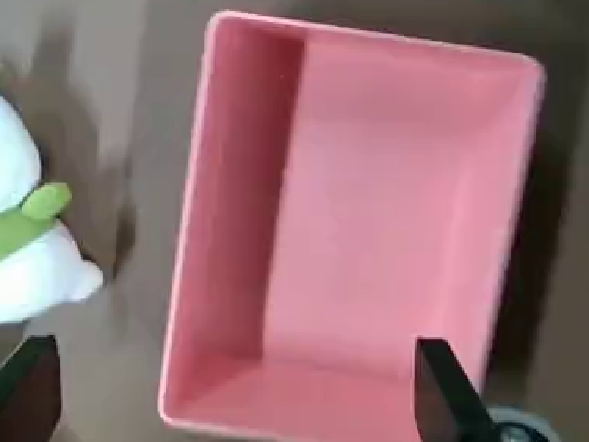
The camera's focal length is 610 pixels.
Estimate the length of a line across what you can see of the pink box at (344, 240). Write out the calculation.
Physical span ≈ 23.4 cm
Opposite edges: (184, 216), (504, 264)
Apparent span = √((504 - 184)² + (264 - 216)²) = 324 px
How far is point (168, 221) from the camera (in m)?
0.552
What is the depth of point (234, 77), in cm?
47.9
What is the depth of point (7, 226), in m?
0.483
